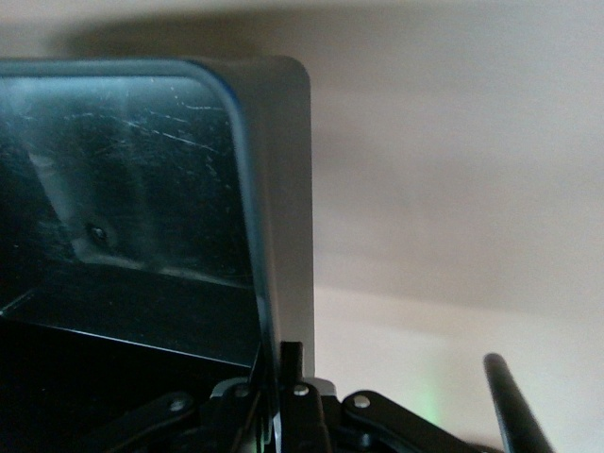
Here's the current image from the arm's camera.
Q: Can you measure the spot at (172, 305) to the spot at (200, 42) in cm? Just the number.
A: 20.2
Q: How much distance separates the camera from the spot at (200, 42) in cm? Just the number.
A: 26.2
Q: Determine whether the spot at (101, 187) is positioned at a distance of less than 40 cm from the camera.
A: Yes
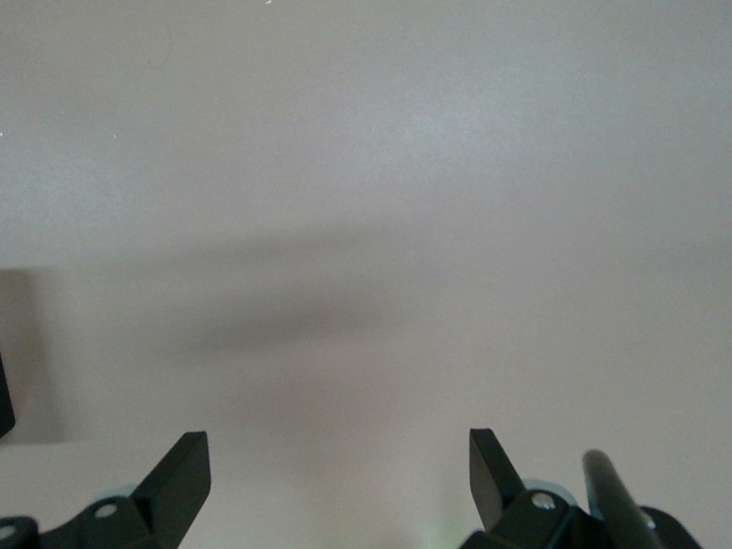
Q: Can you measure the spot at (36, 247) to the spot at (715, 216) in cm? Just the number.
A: 84.1
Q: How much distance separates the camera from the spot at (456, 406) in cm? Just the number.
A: 59.3
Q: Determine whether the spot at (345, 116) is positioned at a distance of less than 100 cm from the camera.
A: Yes
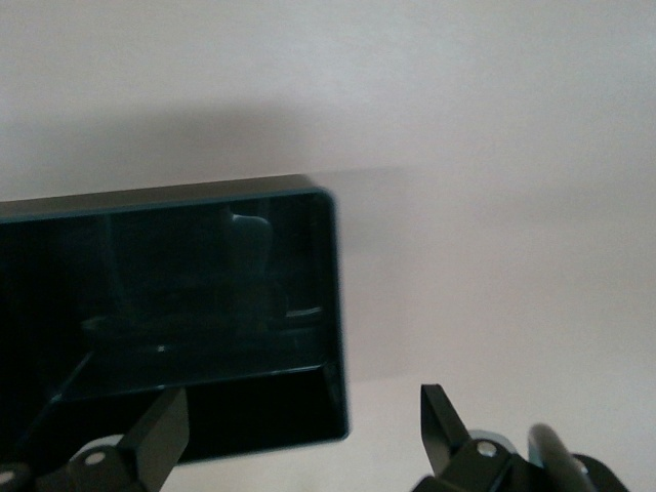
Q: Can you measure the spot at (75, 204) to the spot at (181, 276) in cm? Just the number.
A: 11.2
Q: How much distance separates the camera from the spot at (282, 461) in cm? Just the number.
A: 49.9
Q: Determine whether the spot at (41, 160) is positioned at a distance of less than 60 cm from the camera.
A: Yes
